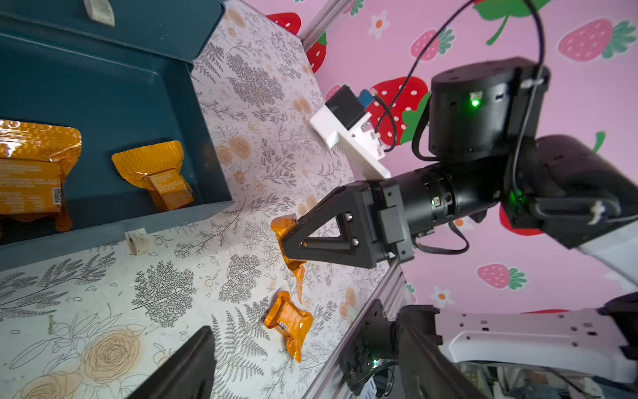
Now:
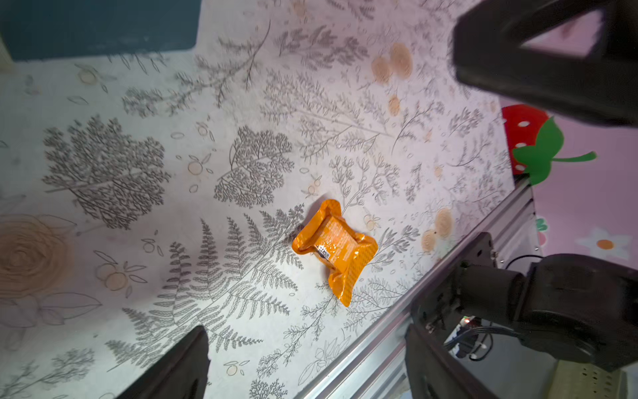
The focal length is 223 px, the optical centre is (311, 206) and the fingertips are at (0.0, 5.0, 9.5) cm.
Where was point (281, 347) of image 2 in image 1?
out of view
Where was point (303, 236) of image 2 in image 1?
[270, 317]
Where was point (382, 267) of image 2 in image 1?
[318, 332]
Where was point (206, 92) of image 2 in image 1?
[215, 239]
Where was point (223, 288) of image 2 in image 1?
[223, 360]
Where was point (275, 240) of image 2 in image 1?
[253, 322]
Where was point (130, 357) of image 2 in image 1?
out of view
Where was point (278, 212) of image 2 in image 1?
[254, 303]
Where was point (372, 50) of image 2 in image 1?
[297, 201]
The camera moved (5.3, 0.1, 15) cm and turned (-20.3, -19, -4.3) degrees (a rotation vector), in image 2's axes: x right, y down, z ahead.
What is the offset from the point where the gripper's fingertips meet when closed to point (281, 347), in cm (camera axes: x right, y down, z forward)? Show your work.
In image 1: out of view, so can't triangulate
Depth ~ 18.5 cm
Right of the camera ~ -2.4 cm
Down from the camera ~ 10.9 cm
Offset = (right, down, depth) - fingertips = (-2.4, 10.9, 18.5) - (0.0, 5.0, 9.5) = (-2.4, 5.9, 9.0) cm
Between the fingers? no
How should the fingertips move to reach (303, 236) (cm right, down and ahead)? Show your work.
In image 1: (270, 317)
Lens distortion: small
Without the rotation = (270, 317) rotated by (20.3, 19, 4.3) degrees = (341, 229)
Shift in x = 341 - 303 = 38 px
Pixels from centre = 341 - 311 = 30 px
Depth = (focal length * move right - pixels from centre * move ahead) / shift = (223 * 5.3 - 30 * 15) / 38 = (1181.9 - 450) / 38 = 731.9 / 38 = 19.3 cm
Right of the camera ~ -0.6 cm
Down from the camera ~ 2.4 cm
Offset = (right, down, depth) - fingertips = (-0.6, 2.4, 19.3) - (0.0, 5.0, 9.5) = (-0.6, -2.6, 9.8) cm
Between the fingers? no
